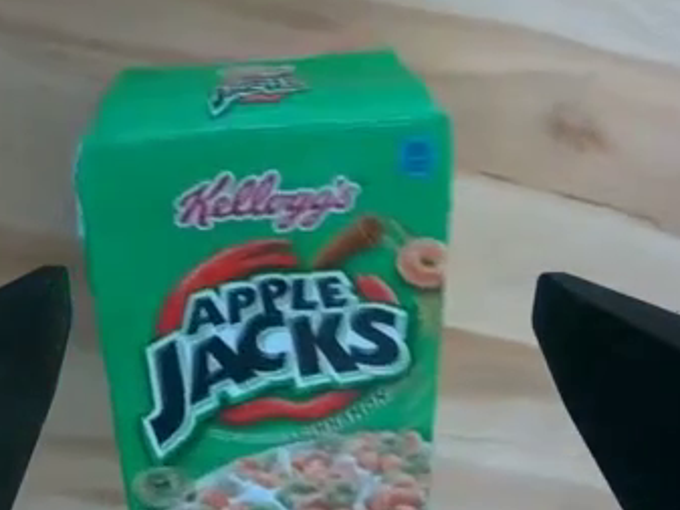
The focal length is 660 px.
How much do the fingers need to go left or right to get in line with the green cardboard cereal box at pixel (265, 176)? Answer in centimetres. Number only. Count left as positive.
=> +0.6
Teleop check — nudging the hand 0.98 cm forward, would it still be short of the green cardboard cereal box at pixel (265, 176)?
=> Yep
I want to point straight at the green cardboard cereal box at pixel (265, 176). In my camera view, up or down?
=> up
